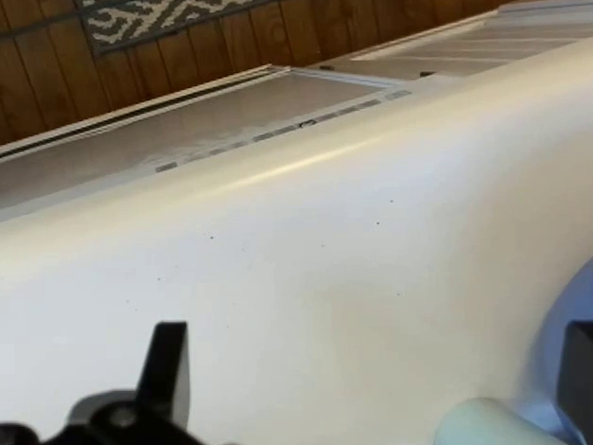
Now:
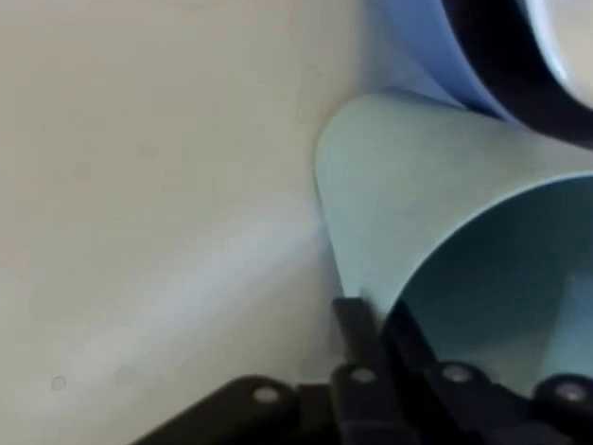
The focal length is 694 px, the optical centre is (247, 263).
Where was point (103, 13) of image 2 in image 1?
[412, 313]
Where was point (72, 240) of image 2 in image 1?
[344, 416]
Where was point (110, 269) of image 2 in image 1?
[354, 438]
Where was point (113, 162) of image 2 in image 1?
[382, 383]
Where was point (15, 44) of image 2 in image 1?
[366, 315]
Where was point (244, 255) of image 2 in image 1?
out of view
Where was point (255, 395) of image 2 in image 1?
on the gripper
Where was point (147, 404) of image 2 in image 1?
out of view
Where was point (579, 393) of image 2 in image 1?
on the gripper
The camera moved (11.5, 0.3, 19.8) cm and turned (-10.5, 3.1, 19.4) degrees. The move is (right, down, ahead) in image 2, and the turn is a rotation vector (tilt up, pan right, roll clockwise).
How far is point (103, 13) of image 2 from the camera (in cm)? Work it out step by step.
Same point in image 1: (412, 313)
Lens distortion: small
Corrected for the turn = (412, 313) rotated by (10.5, -3.1, -19.4) degrees = (361, 136)
Shift in x = 361 - 103 = 258 px
Pixels from centre = 361 - 247 = 114 px
Depth = (focal length * move right - pixels from centre * move ahead) / shift = (694 * 11.5 - 114 * 19.8) / 258 = (7981 - 2257.2) / 258 = 5723.8 / 258 = 22.2 cm
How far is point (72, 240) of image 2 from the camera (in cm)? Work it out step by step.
Same point in image 1: (344, 416)
Lens distortion: small
Corrected for the turn = (344, 416) rotated by (10.5, -3.1, -19.4) degrees = (328, 255)
Shift in x = 328 - 72 = 256 px
Pixels from centre = 328 - 247 = 81 px
Depth = (focal length * move right - pixels from centre * move ahead) / shift = (694 * 11.5 - 81 * 19.8) / 256 = (7981 - 1603.8) / 256 = 6377.2 / 256 = 24.9 cm
